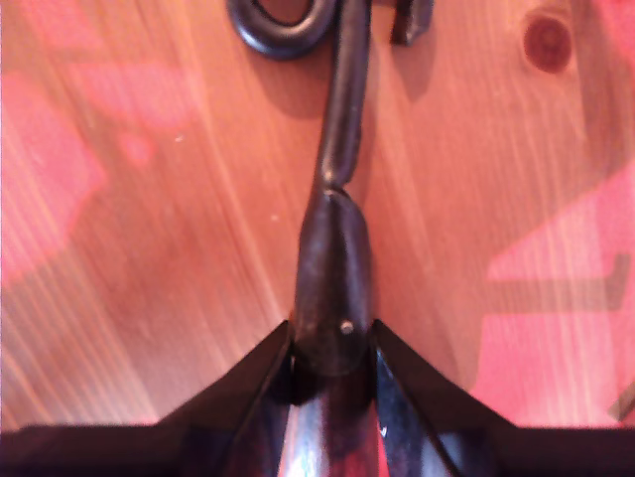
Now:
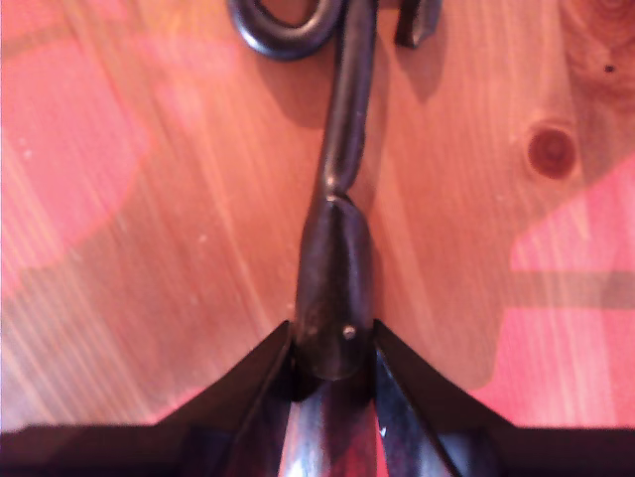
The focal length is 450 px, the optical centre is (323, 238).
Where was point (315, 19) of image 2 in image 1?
moved
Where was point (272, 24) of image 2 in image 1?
moved
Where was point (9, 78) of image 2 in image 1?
out of view
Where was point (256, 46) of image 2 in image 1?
moved
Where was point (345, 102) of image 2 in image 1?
moved
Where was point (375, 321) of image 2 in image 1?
on the gripper
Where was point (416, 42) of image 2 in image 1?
moved
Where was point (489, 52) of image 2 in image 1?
out of view
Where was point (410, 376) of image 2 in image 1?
on the gripper
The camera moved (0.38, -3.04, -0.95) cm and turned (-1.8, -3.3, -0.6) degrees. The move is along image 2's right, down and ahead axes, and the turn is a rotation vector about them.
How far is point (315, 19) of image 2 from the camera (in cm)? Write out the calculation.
In image 1: it moved, so can't triangulate
Depth by eye ≈ 10.2 cm
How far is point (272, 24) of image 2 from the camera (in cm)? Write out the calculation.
In image 1: it moved, so can't triangulate
Depth by eye ≈ 10.2 cm
